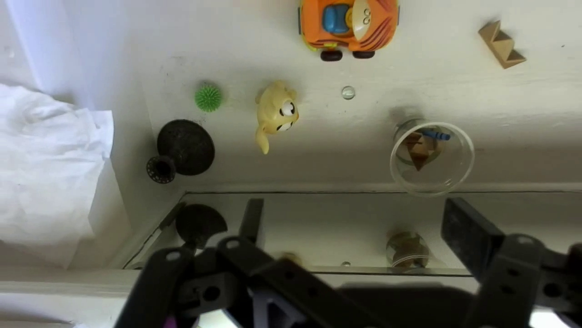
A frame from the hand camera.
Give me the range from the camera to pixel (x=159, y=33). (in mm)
The camera is 477 mm from pixel (x=159, y=33).
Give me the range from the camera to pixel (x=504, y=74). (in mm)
The camera is 447 mm from pixel (x=504, y=74).
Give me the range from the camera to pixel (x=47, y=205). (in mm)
The camera is 337 mm from pixel (x=47, y=205).
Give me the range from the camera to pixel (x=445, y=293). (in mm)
The camera is 93 mm from pixel (x=445, y=293).
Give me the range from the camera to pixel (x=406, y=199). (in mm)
The camera is 526 mm from pixel (x=406, y=199).
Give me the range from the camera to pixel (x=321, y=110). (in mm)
The camera is 499 mm from pixel (x=321, y=110).
